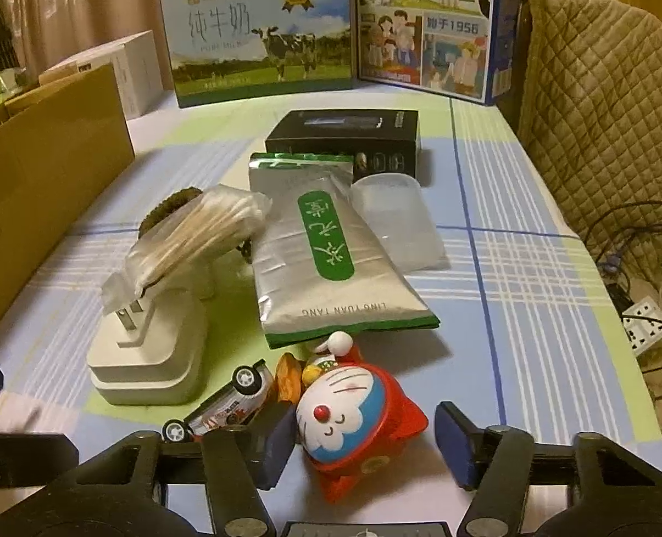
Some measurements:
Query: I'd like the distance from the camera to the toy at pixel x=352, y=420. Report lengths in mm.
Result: The toy at pixel x=352, y=420 sits about 120 millimeters away.
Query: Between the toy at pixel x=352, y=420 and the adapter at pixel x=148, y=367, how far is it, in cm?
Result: About 11.5 centimeters, straight-line.
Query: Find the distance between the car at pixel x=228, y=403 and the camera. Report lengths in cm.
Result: Approximately 16.4 centimeters.
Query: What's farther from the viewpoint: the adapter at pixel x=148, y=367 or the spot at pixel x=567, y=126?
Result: The more distant is the spot at pixel x=567, y=126.
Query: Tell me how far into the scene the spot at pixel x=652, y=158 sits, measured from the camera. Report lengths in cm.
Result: Estimated at 56.2 centimeters.
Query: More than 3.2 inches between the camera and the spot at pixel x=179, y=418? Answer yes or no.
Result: yes
